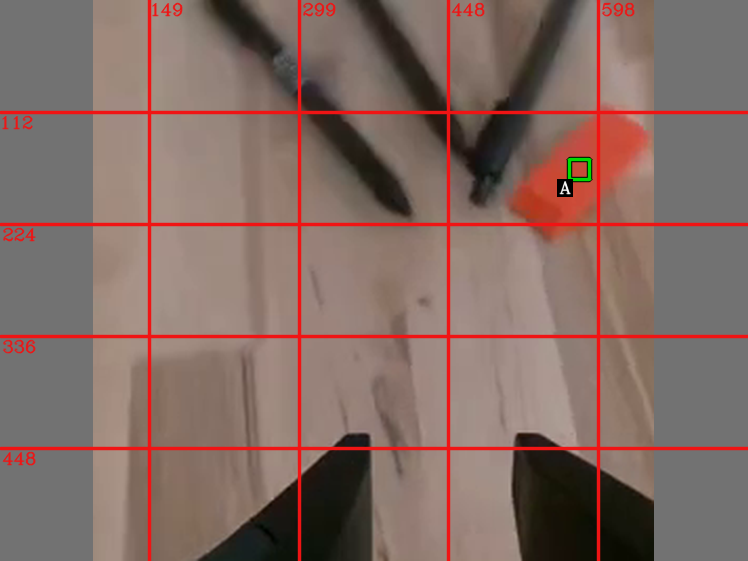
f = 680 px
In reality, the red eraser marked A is 2 centimetres wide.
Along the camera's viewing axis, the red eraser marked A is 22 centimetres out.
